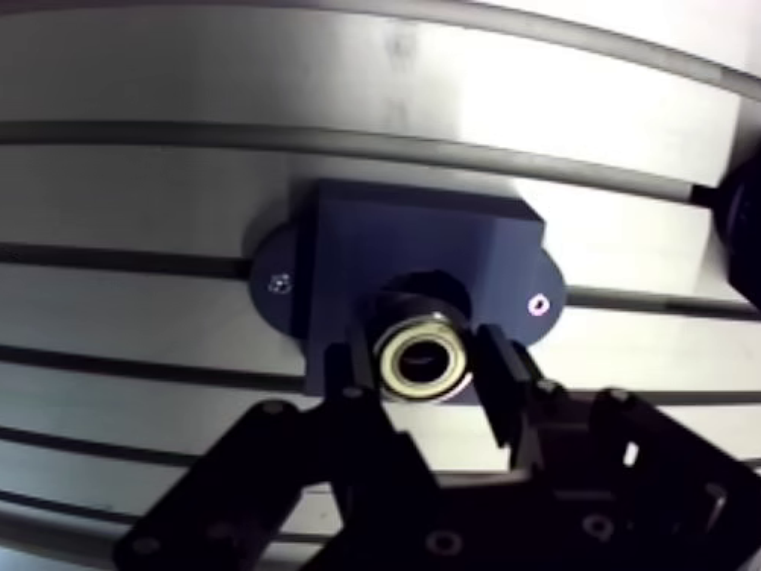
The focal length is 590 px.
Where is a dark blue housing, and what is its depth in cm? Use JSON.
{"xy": [418, 243], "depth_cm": 18.3}
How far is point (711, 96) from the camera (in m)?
0.180
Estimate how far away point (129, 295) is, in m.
0.221
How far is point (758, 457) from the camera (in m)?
0.271
